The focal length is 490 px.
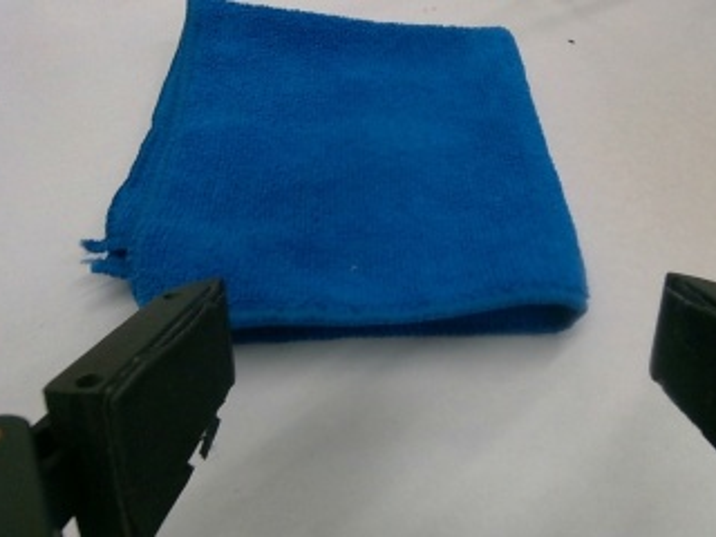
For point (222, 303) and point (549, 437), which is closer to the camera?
point (222, 303)

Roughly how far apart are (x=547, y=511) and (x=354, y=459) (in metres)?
0.06

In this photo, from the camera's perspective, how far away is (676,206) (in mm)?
197

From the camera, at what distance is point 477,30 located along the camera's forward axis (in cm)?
22.4

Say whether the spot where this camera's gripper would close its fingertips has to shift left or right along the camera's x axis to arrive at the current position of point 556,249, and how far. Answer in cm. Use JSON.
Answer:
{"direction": "right", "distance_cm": 4.6}

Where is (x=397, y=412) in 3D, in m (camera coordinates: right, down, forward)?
(0.012, 0.044, 0.149)

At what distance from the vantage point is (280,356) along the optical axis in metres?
0.16

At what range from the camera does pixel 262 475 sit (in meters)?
0.14

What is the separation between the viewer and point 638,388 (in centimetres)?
15.3

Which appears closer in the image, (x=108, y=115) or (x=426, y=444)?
(x=426, y=444)

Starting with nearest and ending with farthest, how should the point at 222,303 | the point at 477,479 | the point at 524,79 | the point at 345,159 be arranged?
the point at 222,303 → the point at 477,479 → the point at 345,159 → the point at 524,79

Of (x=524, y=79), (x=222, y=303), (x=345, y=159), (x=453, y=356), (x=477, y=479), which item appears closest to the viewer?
(x=222, y=303)

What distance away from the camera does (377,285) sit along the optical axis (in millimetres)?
152

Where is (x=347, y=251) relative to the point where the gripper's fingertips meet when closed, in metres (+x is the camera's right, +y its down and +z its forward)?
(-0.021, -0.013, 0.047)

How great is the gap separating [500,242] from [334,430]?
7.9 cm

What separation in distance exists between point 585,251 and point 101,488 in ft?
0.57

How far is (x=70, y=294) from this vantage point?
169mm

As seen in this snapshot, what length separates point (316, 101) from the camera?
200mm

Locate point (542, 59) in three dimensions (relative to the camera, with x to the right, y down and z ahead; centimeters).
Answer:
(9.8, -11.2, 25.1)

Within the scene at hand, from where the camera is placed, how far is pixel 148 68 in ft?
0.77

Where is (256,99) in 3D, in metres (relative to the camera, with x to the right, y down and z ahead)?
(-0.041, -0.068, 0.199)

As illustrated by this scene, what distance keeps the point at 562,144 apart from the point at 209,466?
192 mm

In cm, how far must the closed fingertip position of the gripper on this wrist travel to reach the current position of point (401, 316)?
3.3

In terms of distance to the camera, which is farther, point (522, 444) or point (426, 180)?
point (426, 180)

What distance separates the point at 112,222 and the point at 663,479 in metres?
0.19

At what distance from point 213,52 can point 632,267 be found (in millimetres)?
191

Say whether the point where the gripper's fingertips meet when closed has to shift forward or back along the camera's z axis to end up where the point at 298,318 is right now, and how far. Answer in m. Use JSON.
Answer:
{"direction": "forward", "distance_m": 0.032}
